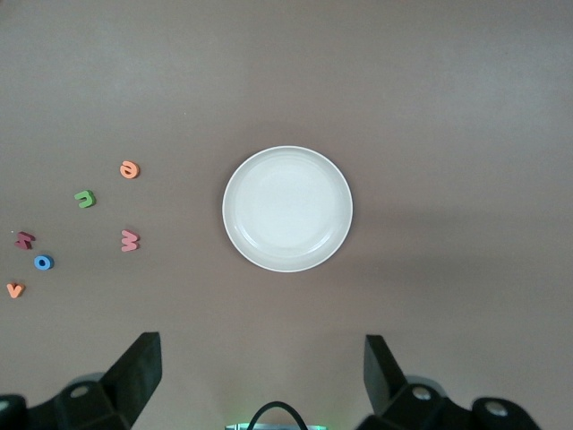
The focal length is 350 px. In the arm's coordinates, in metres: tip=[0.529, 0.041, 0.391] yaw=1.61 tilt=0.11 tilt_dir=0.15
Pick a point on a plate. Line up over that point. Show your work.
Plate: pixel (287, 201)
Spot straight below the gripper: (276, 199)
Offset right in the picture ≈ 0.018 m
Offset up in the picture ≈ -0.003 m
Picture right, in the arm's axes = (cos(yaw), sin(yaw)) = (cos(1.61), sin(1.61)) = (-0.039, 0.999)
Picture up, in the arm's axes = (-sin(yaw), cos(yaw)) = (-0.999, -0.039)
Move = offset right · picture right + offset up · picture up = 0.018 · (-0.039, 0.999) + (-0.003) · (-0.999, -0.039) = (0.002, 0.018) m
New position = tip + move = (0.529, 0.041) + (0.002, 0.018) = (0.531, 0.059) m
Length of the move = √(0.002² + 0.018²) = 0.018 m
Lined up before moving (within 0.02 m)? 0.018 < 0.02, so yes
